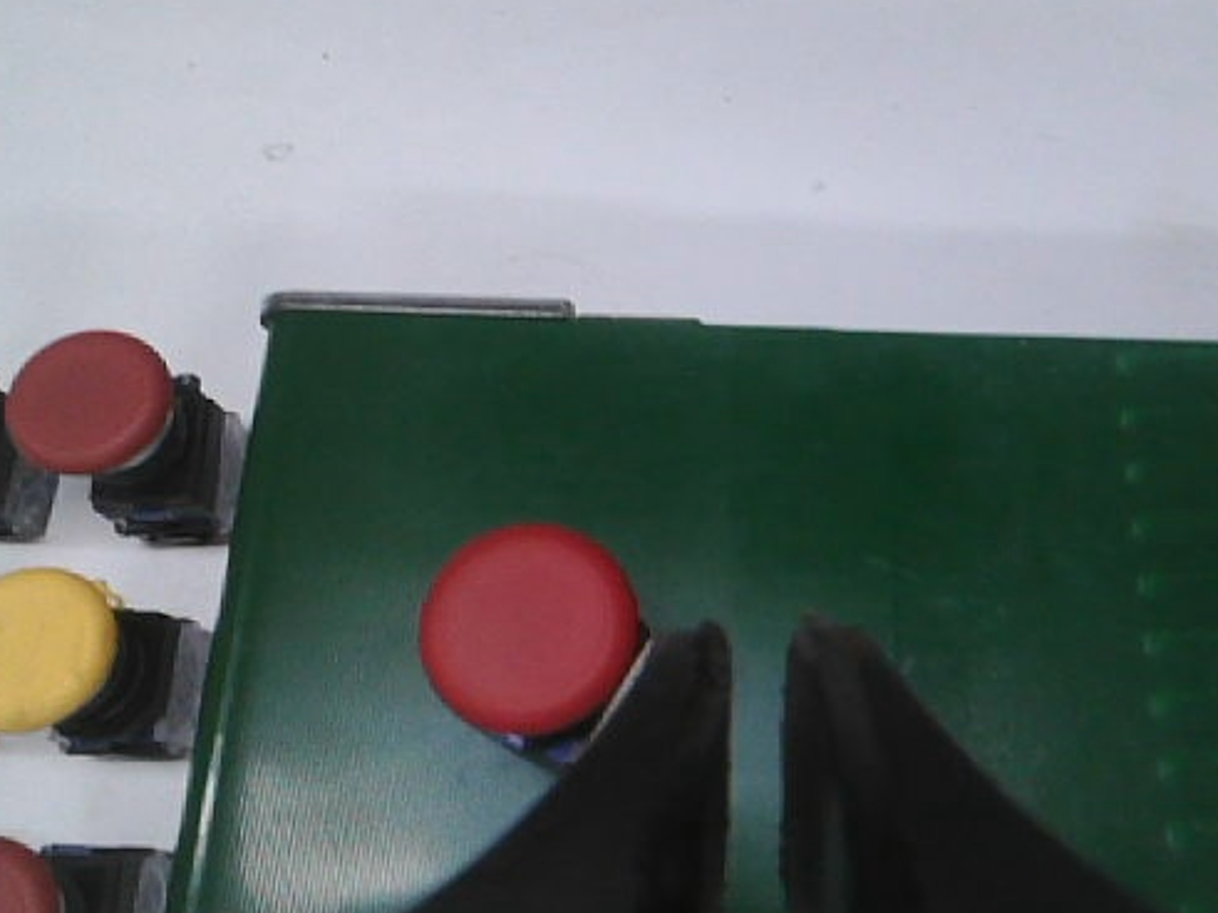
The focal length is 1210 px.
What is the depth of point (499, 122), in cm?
42.0
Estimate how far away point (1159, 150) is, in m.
0.432
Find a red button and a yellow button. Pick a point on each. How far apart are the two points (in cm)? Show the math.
Red button: at (529, 614), depth: about 24.7 cm
Yellow button: at (40, 626), depth: about 27.7 cm
Difference in the image plane: about 11.6 cm
Depth difference = 27.7 - 24.7 = 3.0 cm
Straight-line distance = sqrt(difference in the image plane^2 + depth difference^2) = sqrt(11.6^2 + 3.0^2) = 12.0 cm
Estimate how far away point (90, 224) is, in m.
0.396
